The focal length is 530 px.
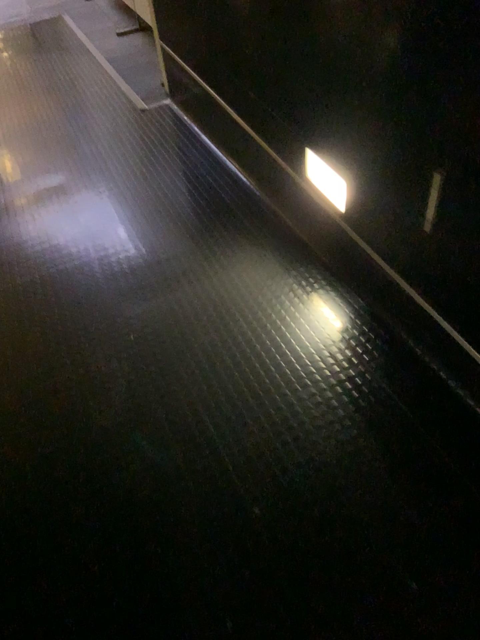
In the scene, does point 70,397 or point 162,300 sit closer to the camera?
point 70,397

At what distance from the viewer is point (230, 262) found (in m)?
2.03

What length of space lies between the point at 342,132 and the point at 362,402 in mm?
773

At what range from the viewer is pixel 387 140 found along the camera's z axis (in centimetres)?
134

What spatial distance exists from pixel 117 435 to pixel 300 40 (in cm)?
124

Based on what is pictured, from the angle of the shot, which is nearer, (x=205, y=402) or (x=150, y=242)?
(x=205, y=402)

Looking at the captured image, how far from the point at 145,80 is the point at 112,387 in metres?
3.00

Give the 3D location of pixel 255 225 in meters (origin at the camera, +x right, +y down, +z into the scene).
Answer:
(0.07, -0.36, 2.19)

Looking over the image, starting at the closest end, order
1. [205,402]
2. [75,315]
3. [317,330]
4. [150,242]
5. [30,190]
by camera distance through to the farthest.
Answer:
[205,402] → [317,330] → [75,315] → [150,242] → [30,190]

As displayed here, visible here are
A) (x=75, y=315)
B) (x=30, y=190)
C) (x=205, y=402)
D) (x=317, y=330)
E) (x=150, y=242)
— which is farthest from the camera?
(x=30, y=190)

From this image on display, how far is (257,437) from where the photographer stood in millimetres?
1448

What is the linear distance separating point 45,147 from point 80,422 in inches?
77.8

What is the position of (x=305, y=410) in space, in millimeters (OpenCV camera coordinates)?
(185, 271, 1495)

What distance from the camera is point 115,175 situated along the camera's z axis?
265cm

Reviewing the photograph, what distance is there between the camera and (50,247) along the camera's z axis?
2.25 metres

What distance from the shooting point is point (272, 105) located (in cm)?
190

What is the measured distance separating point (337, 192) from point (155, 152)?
1357 millimetres

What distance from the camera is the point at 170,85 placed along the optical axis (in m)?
3.12

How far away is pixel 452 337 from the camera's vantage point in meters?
1.41

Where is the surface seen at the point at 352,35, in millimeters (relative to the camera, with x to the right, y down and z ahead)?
(275, -672, 1291)

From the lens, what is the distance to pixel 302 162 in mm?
1886

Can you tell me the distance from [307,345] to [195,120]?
66.8 inches

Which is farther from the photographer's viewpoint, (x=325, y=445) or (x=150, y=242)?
(x=150, y=242)
